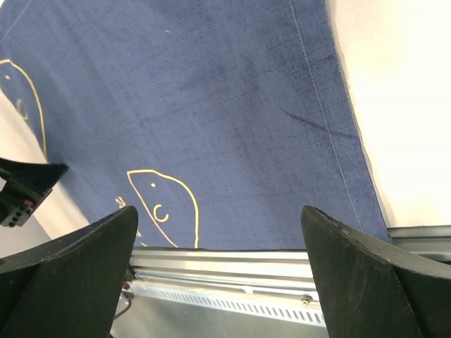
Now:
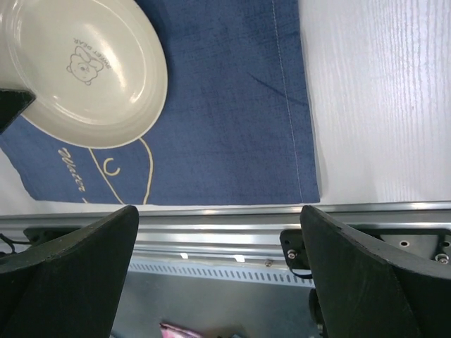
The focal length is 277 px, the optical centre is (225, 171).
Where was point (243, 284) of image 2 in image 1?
[280, 323]
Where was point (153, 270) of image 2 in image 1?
[188, 299]
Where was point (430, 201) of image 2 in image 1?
out of view
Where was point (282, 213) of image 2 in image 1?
hidden
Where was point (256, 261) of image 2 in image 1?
[292, 297]
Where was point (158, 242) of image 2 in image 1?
[190, 270]
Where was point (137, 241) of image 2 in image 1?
[171, 268]
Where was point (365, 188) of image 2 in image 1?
[418, 206]
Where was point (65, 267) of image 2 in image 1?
on the gripper
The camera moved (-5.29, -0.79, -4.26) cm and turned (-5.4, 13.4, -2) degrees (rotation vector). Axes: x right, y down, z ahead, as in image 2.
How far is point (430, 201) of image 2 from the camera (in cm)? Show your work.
Match in image 1: out of view, so can't triangulate
Estimated depth ≈ 29.7 cm
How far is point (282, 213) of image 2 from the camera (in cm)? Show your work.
Match in image 1: hidden, so can't triangulate
Estimated depth ≈ 37.5 cm
